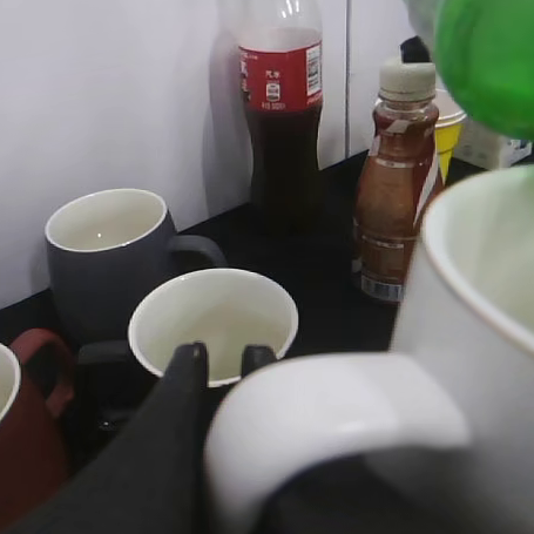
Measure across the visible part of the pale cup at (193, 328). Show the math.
Actual size ≈ 7.6 cm
Edges: (128, 328), (297, 328)
Apparent size = 297 - 128 = 169 px
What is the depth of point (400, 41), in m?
0.547
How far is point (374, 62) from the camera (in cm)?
53.9
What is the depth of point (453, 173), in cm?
50.6
